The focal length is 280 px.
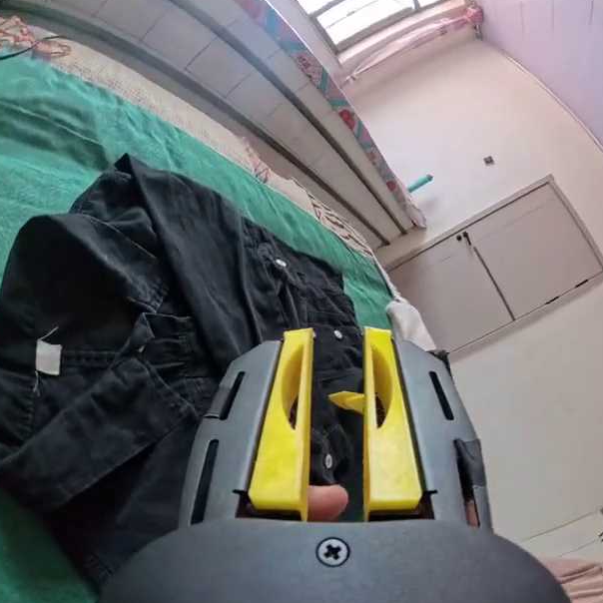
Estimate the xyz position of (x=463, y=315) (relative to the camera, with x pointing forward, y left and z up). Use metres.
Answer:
(2.595, -1.673, -0.117)

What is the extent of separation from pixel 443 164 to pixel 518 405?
2.792m

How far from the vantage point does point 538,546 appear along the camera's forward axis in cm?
151.5

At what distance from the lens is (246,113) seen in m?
1.294

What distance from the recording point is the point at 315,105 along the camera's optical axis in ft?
4.466

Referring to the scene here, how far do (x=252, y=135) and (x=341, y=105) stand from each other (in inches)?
20.79

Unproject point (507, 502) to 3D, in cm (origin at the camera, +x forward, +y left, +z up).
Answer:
(197.7, -219.7, -215.3)

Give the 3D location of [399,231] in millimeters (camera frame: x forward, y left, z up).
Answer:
(2962, -1070, 805)

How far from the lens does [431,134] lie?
9.435ft

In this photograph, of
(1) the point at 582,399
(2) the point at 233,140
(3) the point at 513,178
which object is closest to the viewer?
(2) the point at 233,140

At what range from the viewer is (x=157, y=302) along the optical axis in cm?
30.7

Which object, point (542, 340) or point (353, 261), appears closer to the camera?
point (353, 261)

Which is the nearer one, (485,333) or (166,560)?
(166,560)

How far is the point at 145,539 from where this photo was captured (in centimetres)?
15.5

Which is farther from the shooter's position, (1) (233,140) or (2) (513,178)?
(2) (513,178)

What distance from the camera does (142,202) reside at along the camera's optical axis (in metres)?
0.360

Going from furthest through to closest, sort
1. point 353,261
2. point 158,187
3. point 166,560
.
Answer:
point 353,261
point 158,187
point 166,560

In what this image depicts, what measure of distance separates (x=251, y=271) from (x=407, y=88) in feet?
13.427

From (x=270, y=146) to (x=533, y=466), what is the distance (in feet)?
11.990

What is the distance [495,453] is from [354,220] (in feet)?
9.190

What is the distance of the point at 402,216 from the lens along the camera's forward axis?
106.36 inches

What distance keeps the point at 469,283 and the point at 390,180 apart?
4.500ft

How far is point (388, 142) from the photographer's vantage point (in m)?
3.173
